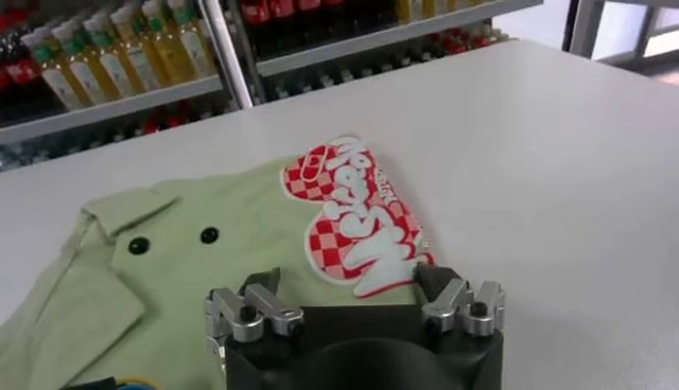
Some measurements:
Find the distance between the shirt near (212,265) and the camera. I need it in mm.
approximately 253 mm

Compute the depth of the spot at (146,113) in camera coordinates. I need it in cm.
approximately 118.1 cm

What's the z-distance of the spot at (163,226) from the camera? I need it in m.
approximately 0.291 m

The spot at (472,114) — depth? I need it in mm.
approximately 389 mm

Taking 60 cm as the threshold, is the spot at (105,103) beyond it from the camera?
yep

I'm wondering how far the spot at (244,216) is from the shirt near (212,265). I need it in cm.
approximately 4.8 cm

